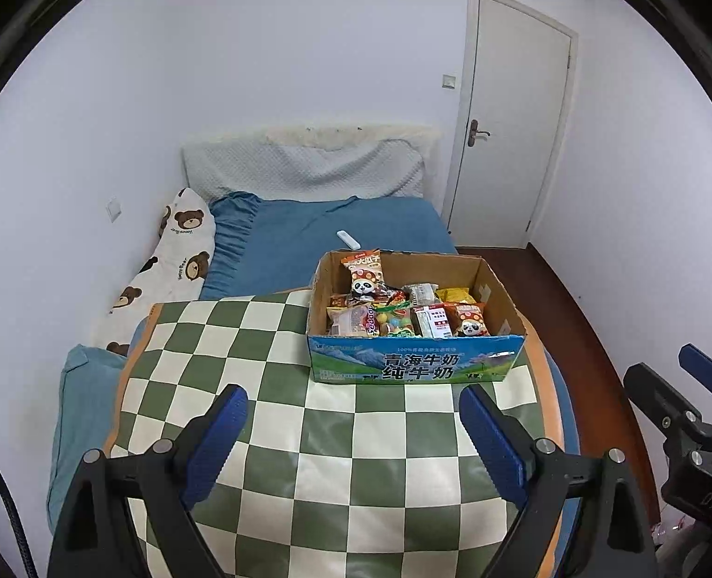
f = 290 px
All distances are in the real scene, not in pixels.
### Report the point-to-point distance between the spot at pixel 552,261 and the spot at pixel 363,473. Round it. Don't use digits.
Two hundred twenty-three centimetres.

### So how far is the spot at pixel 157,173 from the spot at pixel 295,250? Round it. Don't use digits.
Eighty-nine centimetres.

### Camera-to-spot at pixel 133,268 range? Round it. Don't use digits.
One hundred centimetres.

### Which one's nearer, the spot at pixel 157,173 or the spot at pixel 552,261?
The spot at pixel 157,173.

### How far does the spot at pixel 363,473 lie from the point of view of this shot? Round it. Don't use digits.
Thirty-three centimetres.

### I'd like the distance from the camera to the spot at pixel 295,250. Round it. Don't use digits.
One hundred twenty-seven centimetres.

